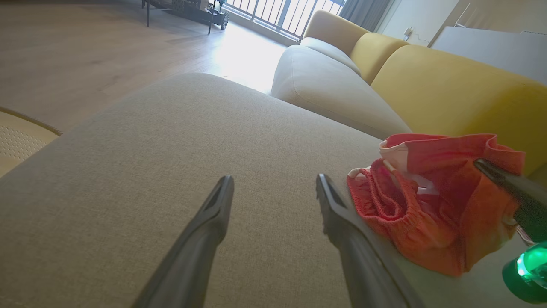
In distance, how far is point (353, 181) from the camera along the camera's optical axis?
294mm

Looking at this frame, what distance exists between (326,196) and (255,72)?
1926 millimetres

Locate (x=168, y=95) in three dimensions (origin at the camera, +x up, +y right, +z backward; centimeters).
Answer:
(11.1, -17.3, -34.0)

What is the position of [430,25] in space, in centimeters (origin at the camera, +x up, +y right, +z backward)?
(118.5, 134.8, -171.0)

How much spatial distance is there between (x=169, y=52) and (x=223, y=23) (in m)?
1.590

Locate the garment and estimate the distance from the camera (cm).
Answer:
[431, 201], 23.7 cm

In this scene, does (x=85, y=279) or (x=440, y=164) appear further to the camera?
(x=440, y=164)

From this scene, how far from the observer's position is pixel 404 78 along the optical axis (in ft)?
3.962

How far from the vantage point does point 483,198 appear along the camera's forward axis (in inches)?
7.64

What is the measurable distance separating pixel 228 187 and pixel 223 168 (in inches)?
6.04

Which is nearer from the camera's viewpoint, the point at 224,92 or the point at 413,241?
the point at 413,241

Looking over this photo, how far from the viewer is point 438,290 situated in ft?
0.747

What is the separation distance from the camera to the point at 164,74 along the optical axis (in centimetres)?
120.7

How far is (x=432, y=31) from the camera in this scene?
1.665 metres

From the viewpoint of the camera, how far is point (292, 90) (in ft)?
2.438

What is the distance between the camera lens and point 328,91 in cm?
76.4

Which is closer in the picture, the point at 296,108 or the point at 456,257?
the point at 456,257

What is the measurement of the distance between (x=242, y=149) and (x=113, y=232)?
0.540ft
